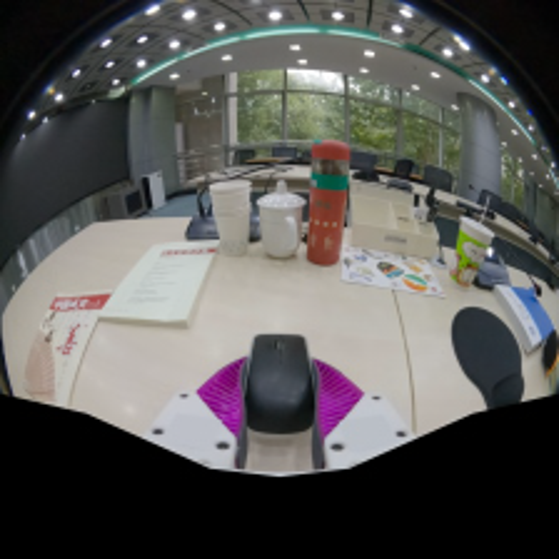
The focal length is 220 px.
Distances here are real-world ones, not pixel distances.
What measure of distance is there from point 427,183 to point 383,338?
3117 millimetres

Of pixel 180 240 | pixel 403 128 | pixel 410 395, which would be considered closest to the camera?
pixel 410 395

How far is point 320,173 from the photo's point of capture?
0.317 m

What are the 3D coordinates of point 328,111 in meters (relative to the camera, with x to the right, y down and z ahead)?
(1.089, -3.788, 3.745)

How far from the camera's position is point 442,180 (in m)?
2.136

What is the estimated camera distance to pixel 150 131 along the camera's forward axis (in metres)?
3.119

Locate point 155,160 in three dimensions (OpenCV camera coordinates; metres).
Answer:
(-2.646, -2.514, 3.588)

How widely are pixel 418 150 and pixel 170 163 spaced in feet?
19.386

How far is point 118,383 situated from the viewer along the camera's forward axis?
184mm

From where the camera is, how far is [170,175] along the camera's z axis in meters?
4.206

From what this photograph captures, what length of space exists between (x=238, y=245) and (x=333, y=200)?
20.2cm

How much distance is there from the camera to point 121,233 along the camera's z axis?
0.614 m

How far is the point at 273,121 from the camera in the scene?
4045 mm

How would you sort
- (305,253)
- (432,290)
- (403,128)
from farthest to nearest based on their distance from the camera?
(403,128), (305,253), (432,290)

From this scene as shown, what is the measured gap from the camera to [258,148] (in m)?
4.425

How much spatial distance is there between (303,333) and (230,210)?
25.3 centimetres

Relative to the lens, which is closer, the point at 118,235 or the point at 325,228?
the point at 325,228

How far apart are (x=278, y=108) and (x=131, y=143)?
3.292 metres

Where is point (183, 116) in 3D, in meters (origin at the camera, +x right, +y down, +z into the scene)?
(-2.380, -4.012, 3.816)

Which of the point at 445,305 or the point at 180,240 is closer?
the point at 445,305

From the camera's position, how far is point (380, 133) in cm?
382.0

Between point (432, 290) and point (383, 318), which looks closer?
point (383, 318)

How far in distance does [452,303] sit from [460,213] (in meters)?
1.504
